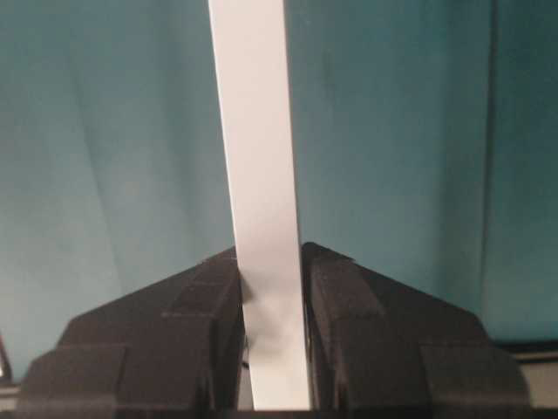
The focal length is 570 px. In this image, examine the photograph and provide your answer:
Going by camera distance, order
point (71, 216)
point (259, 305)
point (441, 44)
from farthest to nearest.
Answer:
point (71, 216), point (441, 44), point (259, 305)

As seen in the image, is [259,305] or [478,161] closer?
[259,305]

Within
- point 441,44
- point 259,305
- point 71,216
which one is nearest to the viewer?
point 259,305

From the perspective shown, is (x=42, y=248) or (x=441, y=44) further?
(x=42, y=248)

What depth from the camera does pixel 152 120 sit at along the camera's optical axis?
46.8 cm

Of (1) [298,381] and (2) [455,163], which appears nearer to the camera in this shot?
(1) [298,381]

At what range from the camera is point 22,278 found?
527 mm

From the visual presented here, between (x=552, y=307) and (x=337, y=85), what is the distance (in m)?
0.279

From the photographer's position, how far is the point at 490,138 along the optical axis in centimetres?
46.0

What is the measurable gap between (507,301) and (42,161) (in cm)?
42.8

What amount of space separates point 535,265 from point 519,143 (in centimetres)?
11.3

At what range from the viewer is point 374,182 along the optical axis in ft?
1.573

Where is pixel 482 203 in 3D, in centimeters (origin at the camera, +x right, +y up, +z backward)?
(17.5, 1.2, -47.9)

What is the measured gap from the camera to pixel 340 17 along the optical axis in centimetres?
43.6

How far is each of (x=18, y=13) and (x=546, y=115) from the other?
0.424 meters

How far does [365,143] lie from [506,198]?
0.419ft

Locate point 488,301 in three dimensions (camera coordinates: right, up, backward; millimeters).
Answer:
(193, -76, -512)

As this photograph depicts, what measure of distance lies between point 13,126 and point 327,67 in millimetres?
266

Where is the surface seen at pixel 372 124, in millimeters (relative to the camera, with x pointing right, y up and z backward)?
(79, 76, -463)

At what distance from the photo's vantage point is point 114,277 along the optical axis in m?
0.521

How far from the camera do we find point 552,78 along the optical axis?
0.440 metres

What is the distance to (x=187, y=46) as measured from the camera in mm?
447

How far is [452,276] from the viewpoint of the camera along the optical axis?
1.654 ft
